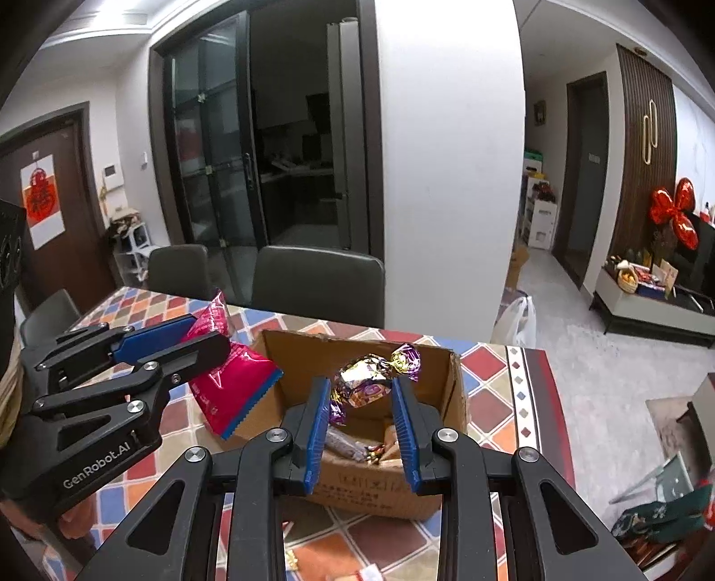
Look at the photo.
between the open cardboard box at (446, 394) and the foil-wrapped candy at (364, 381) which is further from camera I think the open cardboard box.
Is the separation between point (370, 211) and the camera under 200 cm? Yes.
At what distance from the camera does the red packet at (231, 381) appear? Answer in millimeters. About 130 mm.
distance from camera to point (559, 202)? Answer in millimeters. The depth is 2417 mm.
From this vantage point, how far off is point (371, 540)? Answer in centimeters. Somewhere near 21.2 cm.
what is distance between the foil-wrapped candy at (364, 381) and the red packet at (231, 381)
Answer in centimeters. 7.1 cm or so.
